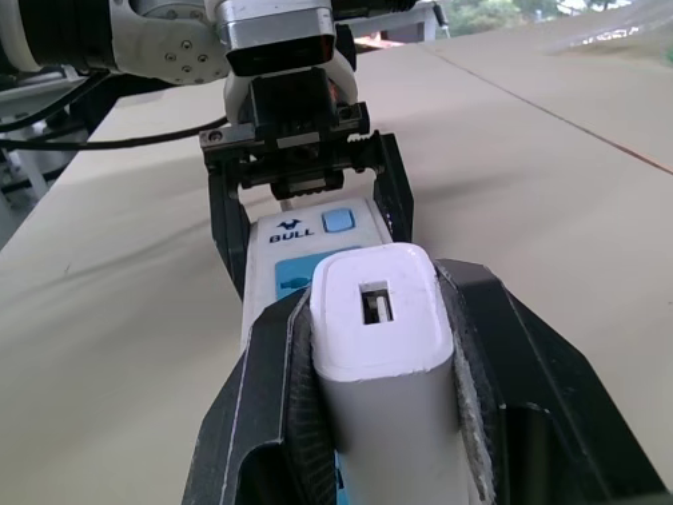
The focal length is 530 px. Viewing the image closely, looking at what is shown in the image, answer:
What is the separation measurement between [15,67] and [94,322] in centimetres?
13.4

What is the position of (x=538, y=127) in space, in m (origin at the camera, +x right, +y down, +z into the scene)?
(0.145, -0.089, 0.380)

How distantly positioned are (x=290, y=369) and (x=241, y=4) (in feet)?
0.466

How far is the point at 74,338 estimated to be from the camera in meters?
0.238

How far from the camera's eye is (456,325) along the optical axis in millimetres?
78

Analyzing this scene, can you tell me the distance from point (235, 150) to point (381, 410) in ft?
0.554

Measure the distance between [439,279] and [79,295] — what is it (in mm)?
237

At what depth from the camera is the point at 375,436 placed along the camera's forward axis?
81 millimetres

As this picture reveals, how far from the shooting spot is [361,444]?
8.2cm

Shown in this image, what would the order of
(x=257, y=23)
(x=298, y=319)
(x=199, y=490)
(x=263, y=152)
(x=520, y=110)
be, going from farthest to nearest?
1. (x=520, y=110)
2. (x=263, y=152)
3. (x=257, y=23)
4. (x=298, y=319)
5. (x=199, y=490)

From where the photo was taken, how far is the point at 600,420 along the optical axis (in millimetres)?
61

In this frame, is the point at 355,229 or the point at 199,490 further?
the point at 355,229

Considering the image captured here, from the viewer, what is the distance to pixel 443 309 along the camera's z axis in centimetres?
8.4

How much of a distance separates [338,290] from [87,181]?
1.314 ft

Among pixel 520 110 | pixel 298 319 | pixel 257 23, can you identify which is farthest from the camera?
pixel 520 110

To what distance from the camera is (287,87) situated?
0.227 m

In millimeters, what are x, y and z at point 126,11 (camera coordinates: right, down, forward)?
(-97, -112, 245)

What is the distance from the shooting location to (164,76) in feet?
0.906

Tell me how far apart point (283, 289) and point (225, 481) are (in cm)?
11.5

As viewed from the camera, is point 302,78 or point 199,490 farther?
point 302,78

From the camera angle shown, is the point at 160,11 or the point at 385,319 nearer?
the point at 385,319

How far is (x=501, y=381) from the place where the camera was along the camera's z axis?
6.3cm

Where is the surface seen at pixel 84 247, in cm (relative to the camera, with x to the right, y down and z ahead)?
(-15.3, -0.3, 32.0)
